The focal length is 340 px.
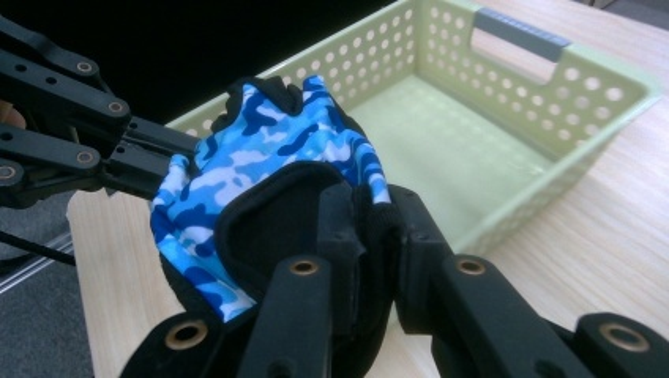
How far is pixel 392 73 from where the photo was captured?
0.36 metres

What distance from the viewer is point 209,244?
0.299 feet

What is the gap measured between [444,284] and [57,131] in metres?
0.18

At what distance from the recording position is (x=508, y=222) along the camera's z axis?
8.39 inches

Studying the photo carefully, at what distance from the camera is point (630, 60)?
328 mm

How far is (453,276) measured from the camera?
6.6 centimetres

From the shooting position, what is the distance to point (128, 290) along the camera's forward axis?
28.1 cm

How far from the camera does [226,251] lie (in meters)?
0.09

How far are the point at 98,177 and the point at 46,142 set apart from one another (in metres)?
0.02

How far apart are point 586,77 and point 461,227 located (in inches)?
5.27

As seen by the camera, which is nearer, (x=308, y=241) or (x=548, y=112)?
(x=308, y=241)

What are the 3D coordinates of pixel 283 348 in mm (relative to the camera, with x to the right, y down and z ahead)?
(-7, 23, 48)

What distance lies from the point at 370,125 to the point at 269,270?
26.9cm

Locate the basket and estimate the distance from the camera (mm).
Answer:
(553, 103), 264 mm

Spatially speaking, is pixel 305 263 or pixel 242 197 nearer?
pixel 305 263

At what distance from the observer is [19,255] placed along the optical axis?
3.695ft

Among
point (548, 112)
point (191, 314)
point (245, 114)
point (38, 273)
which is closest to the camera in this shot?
point (191, 314)

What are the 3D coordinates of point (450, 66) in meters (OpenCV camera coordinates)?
(0.113, -0.119, 0.333)
